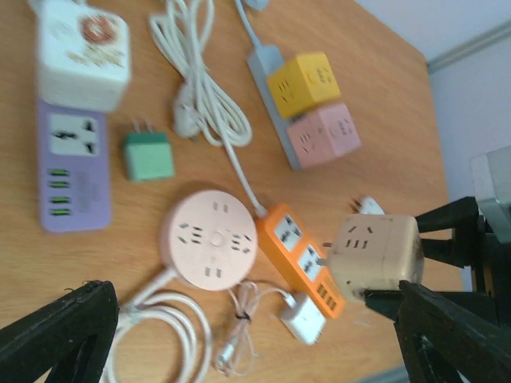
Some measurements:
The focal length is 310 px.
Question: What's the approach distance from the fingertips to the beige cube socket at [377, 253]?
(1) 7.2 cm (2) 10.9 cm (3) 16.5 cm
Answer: 2

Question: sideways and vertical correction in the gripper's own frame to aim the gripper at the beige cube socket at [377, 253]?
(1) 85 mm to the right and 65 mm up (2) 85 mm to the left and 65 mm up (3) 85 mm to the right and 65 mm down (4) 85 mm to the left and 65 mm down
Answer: 3

